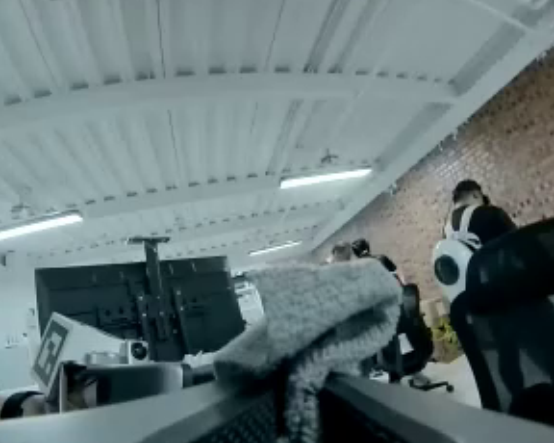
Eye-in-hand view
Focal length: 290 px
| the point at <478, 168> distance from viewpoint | 261.6 centimetres |
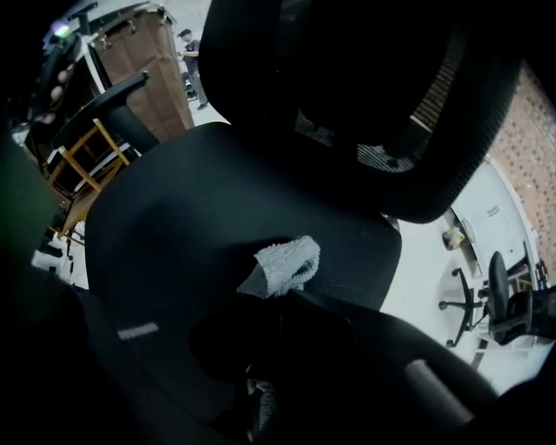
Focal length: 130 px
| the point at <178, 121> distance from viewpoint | 48.9 centimetres |
